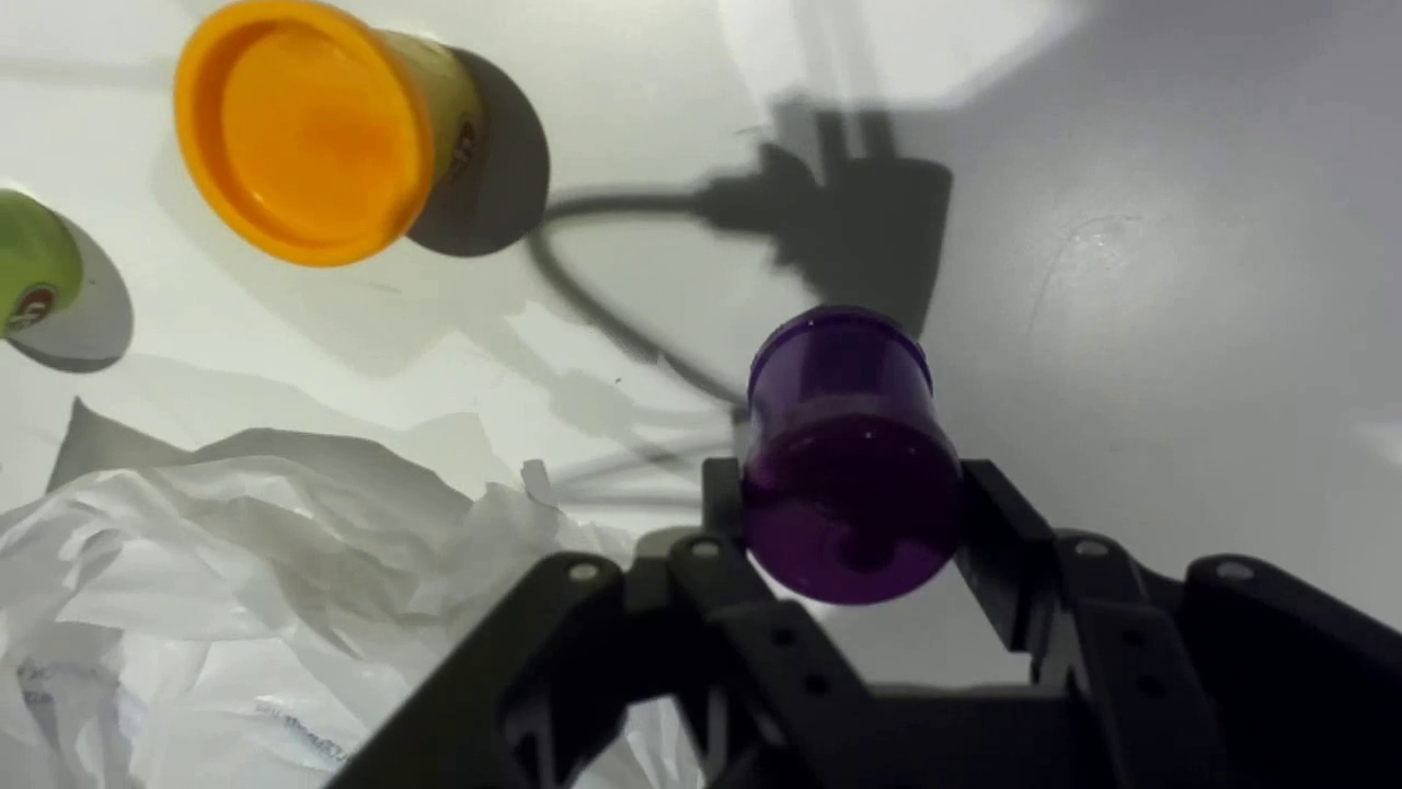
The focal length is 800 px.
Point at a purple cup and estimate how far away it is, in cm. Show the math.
Pixel: (849, 427)
Edge pixels: (741, 465), (952, 445)
Size in the image = sqrt((952 - 741)^2 + (465 - 445)^2) = 212 px
Real size: about 3.9 cm
Depth = focal length * real size / size in the image = 800 * 3.9 / 212 = 14.7 cm
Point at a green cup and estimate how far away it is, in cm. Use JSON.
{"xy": [38, 247], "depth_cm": 22.5}
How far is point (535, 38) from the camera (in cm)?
19.7
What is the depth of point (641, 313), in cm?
22.6
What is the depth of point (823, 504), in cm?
14.8
